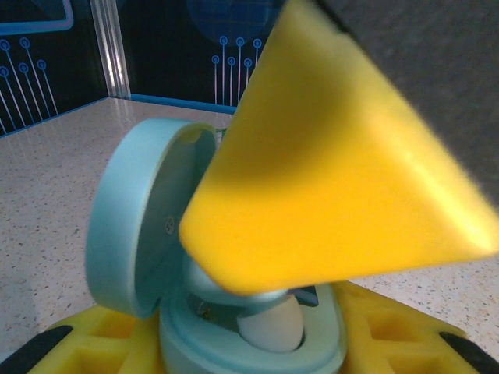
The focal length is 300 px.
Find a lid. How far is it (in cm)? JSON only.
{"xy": [154, 171], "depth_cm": 4.6}
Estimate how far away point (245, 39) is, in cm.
60.8
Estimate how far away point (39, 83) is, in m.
0.567
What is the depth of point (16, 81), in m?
0.528
